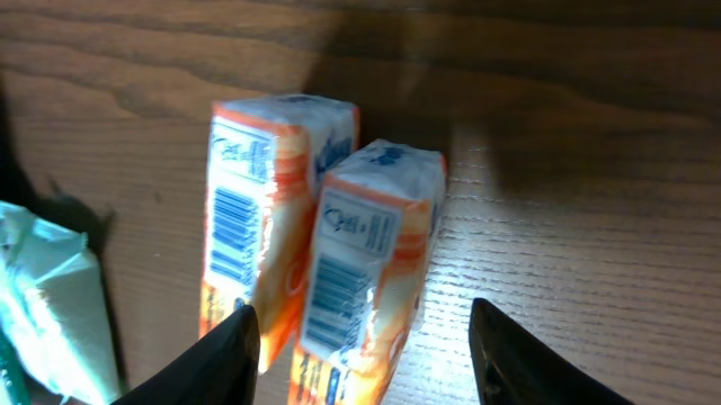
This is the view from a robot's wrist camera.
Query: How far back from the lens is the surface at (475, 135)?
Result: 11.6 centimeters
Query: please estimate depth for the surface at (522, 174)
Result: 11.5 centimeters
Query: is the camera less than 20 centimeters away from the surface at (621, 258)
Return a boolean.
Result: true
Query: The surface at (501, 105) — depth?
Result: 11.1 centimeters
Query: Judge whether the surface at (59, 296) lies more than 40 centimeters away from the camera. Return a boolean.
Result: false
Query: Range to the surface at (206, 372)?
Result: 6.5 centimeters
